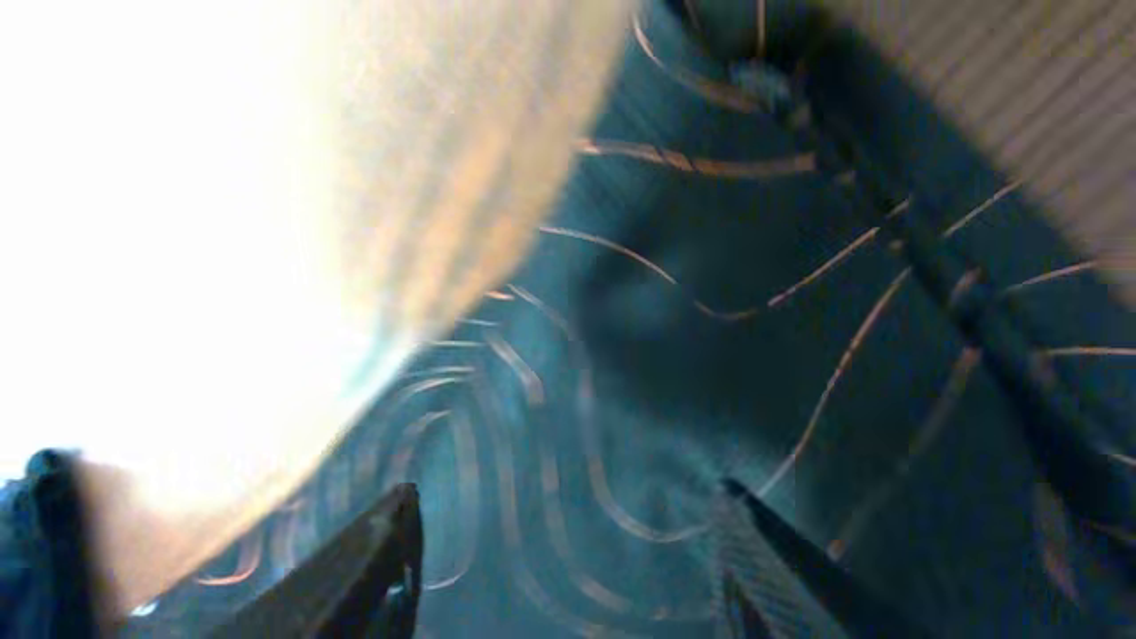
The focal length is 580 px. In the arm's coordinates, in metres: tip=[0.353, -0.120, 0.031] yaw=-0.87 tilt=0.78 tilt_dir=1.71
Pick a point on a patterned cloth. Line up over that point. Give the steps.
Patterned cloth: at (710, 355)
Going straight down, the gripper lands at: (689, 467)
Gap right in the picture ≈ 0.004 m
Gap up in the picture ≈ 0.025 m
Picture right, in the arm's axes = (cos(yaw), sin(yaw)) = (cos(-0.87), sin(-0.87)) = (0.645, -0.764)
Picture up, in the arm's axes = (-sin(yaw), cos(yaw)) = (0.764, 0.645)
Move = gap right * picture right + gap up * picture up = 0.004 * (0.645, -0.764) + 0.025 * (0.764, 0.645) = (0.022, 0.013) m
New position = tip + move = (0.353, -0.120) + (0.022, 0.013) = (0.375, -0.107) m
Length of the move = sqrt(0.022^2 + 0.013^2) = 0.026 m
Lined up before the move (within 0.02 m)? 0.026 >= 0.02, so no
